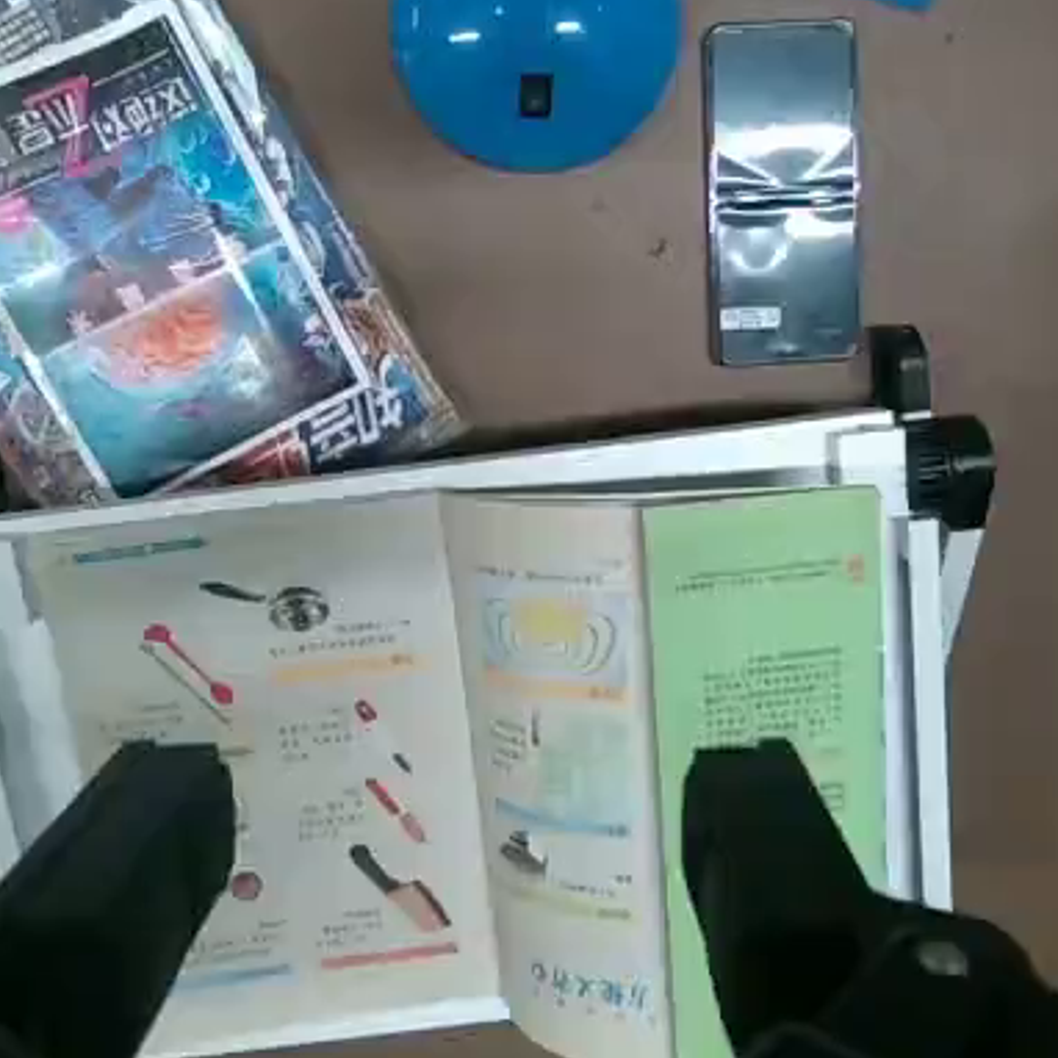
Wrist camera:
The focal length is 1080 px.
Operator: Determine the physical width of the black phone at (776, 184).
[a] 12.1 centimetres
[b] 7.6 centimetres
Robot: b
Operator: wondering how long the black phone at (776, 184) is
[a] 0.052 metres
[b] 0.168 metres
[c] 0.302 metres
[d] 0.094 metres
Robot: b
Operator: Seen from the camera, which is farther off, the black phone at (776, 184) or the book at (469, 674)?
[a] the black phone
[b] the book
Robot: a
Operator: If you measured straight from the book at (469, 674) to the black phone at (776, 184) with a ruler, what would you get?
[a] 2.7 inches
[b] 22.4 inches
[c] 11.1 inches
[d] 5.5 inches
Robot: c
